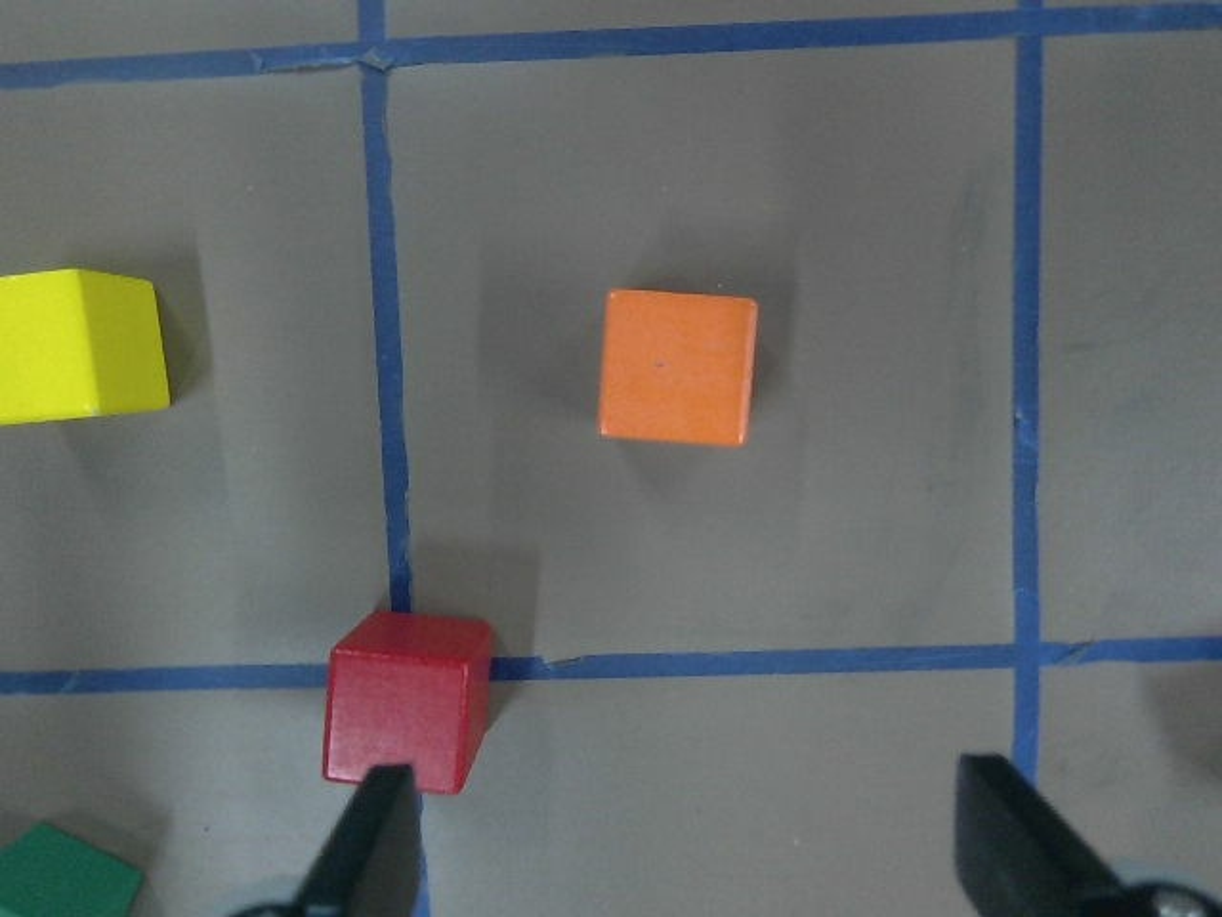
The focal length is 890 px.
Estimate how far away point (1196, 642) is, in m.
0.345
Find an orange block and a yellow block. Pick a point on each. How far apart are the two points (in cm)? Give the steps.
Orange block: pixel (676, 348), depth ~ 29.0 cm
Yellow block: pixel (83, 354), depth ~ 29.5 cm
Gap in the image plane ~ 19.7 cm
Depth gap = 29.5 - 29.0 = 0.5 cm
Distance = sqrt(gap in the image plane**2 + depth gap**2) = sqrt(19.7**2 + 0.5**2) = 19.7 cm
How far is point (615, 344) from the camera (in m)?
0.291
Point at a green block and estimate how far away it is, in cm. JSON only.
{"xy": [52, 877], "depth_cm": 34.6}
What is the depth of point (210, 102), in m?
0.333
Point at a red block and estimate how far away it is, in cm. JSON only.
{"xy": [409, 673], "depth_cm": 30.4}
